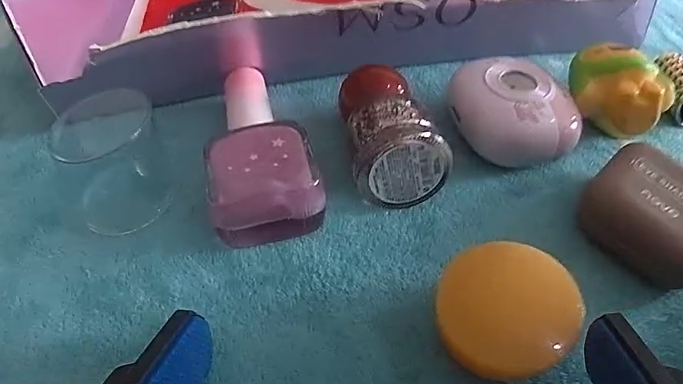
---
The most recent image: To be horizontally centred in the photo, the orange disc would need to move left.
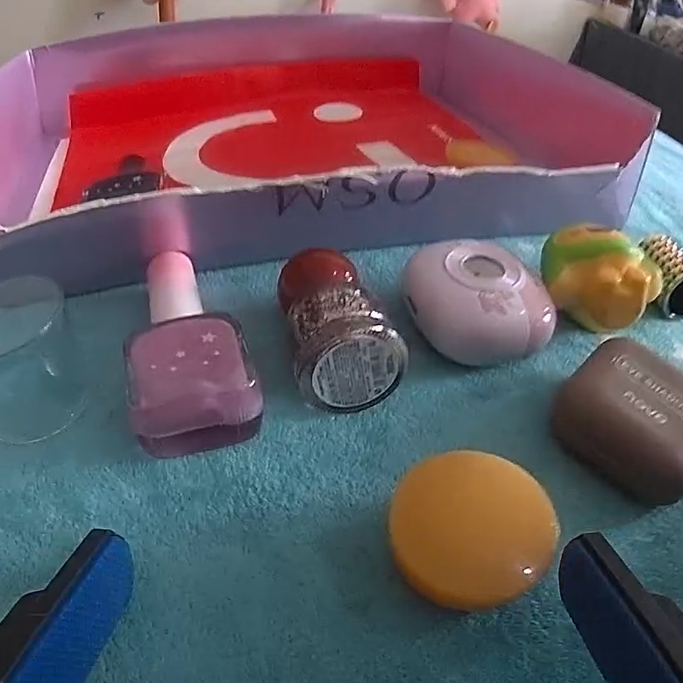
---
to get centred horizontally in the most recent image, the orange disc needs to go left.
